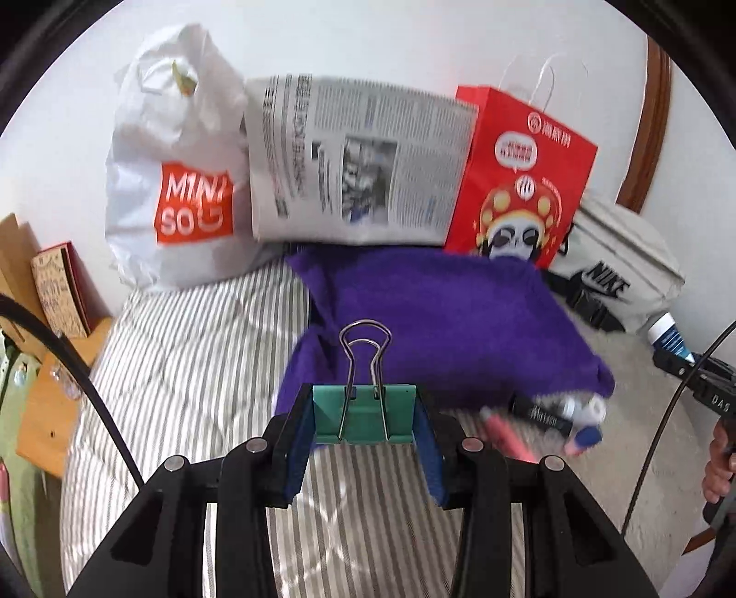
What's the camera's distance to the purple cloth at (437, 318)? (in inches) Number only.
12.4
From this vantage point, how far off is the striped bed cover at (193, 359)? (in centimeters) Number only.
23.5
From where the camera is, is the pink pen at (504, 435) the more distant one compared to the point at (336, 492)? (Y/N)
Y
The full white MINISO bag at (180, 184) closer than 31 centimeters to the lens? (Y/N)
Y
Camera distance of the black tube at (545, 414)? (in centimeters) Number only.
22.3
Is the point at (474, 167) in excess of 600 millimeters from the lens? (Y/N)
N
